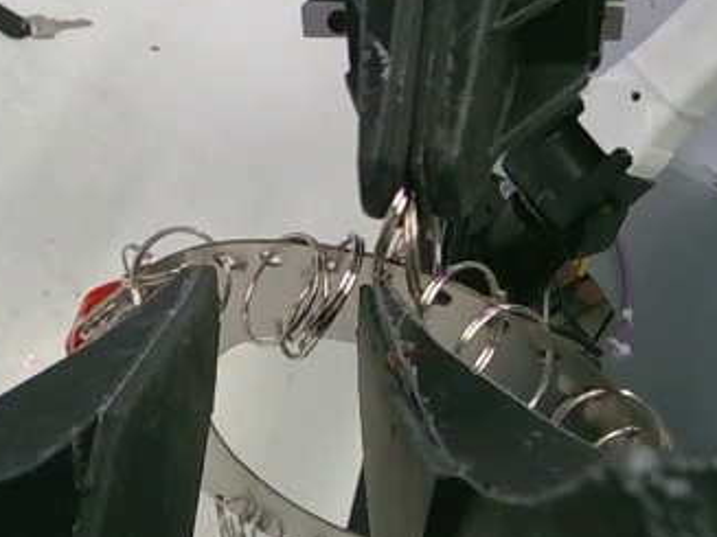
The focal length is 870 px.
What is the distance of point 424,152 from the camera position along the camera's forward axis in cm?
14.3

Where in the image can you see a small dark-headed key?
(25, 20)

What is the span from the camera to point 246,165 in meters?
0.620

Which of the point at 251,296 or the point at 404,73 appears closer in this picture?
the point at 404,73

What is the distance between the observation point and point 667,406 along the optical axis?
0.656 meters

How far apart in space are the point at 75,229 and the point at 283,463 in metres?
0.189

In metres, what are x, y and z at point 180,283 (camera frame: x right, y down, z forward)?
(-0.028, 0.002, 0.133)

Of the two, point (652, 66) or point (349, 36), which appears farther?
point (652, 66)

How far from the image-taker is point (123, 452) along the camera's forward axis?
8.1 cm

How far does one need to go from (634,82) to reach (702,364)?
0.901 ft

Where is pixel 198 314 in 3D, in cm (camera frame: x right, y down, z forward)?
(-2.4, 0.7, 12.8)

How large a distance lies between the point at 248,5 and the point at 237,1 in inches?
0.41

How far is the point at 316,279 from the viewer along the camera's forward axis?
0.168 metres

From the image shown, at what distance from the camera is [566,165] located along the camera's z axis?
56.2cm

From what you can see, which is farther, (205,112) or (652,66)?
(205,112)

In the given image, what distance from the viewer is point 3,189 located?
0.516m

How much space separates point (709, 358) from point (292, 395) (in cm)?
37.4

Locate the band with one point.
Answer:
(275, 498)

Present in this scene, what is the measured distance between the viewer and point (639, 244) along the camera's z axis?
77.0cm
